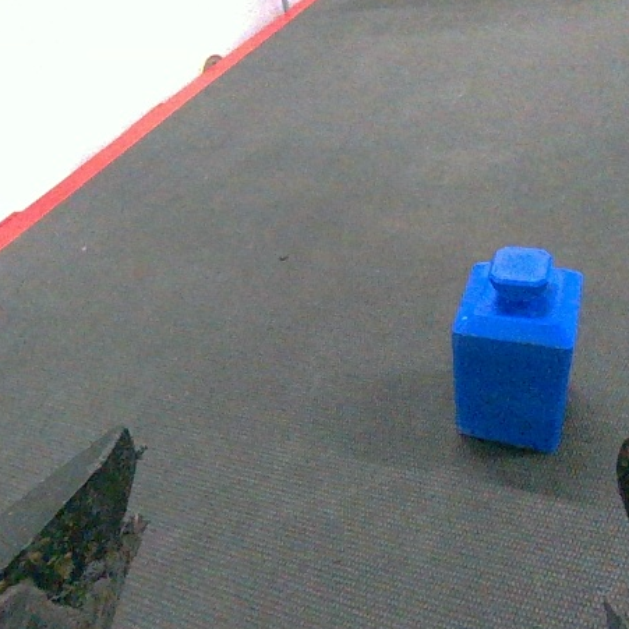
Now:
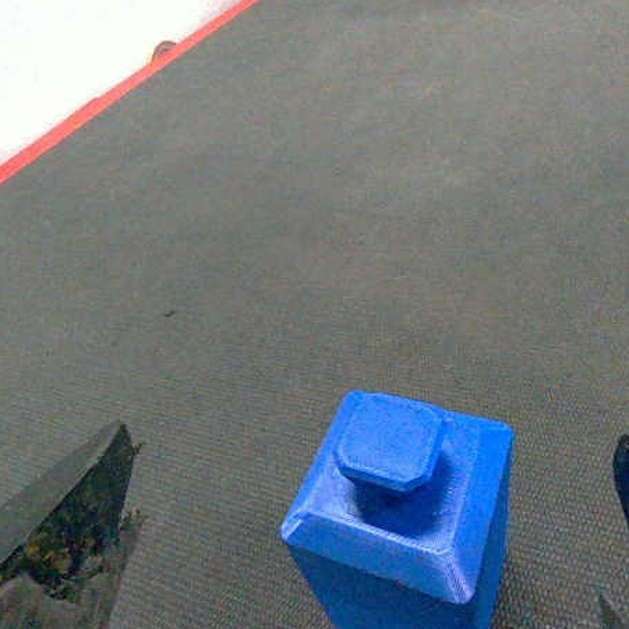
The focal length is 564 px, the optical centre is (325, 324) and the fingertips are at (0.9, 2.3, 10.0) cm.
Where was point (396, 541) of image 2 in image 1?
[525, 321]
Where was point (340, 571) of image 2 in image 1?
[489, 349]
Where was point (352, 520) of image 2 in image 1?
[498, 315]
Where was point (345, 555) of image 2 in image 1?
[494, 333]
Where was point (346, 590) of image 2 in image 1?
[486, 371]
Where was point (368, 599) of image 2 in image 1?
[499, 373]
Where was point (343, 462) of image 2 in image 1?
[496, 278]
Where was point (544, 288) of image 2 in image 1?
[575, 230]
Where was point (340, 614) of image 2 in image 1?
[471, 404]
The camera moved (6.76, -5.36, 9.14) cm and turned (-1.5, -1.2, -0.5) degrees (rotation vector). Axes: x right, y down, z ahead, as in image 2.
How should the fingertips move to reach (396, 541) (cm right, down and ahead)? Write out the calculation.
In image 1: (525, 321)
Lens distortion: small
Without the rotation = (525, 321) rotated by (1.5, 1.2, 0.5) degrees = (539, 308)
Parallax in y = 308 − 541 = -233 px
Pixels from centre = 308 − 324 = -16 px
Depth = (focal length × move down − pixels from centre × move ahead) ÷ parallax = (564 × (-5.36) − (-16) × 9.14) ÷ (-233) = (-3023.04 − (-146.24)) ÷ (-233) = -2876.8 ÷ (-233) = 12.3 cm
Right of the camera = (x − centre x) × depth ÷ focal length = (396 − 325) × 12.3 ÷ 564 = 1.5 cm
Down from the camera = (y − centre y) × depth ÷ focal length = (541 − 324) × 12.3 ÷ 564 = 4.7 cm
Offset = (right, down, depth) − fingertips = (1.5, 4.7, 12.3) − (0.9, 2.3, 10.0) = (0.6, 2.4, 2.3) cm
Between the fingers? no
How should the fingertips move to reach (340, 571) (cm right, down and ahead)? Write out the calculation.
In image 1: (489, 349)
Lens distortion: small
Without the rotation = (489, 349) rotated by (1.5, 1.2, 0.5) degrees = (502, 336)
Parallax in y = 336 − 571 = -235 px
Pixels from centre = 336 − 324 = 12 px
Depth = (focal length × move down − pixels from centre × move ahead) ÷ parallax = (564 × (-5.36) − 12 × 9.14) ÷ (-235) = (-3023.04 − 109.68) ÷ (-235) = -3132.72 ÷ (-235) = 13.3 cm
Right of the camera = (x − centre x) × depth ÷ focal length = (340 − 325) × 13.3 ÷ 564 = 0.4 cm
Down from the camera = (y − centre y) × depth ÷ focal length = (571 − 324) × 13.3 ÷ 564 = 5.8 cm
Offset = (right, down, depth) − fingertips = (0.4, 5.8, 13.3) − (0.9, 2.3, 10.0) = (-0.5, 3.5, 3.3) cm
Between the fingers? no
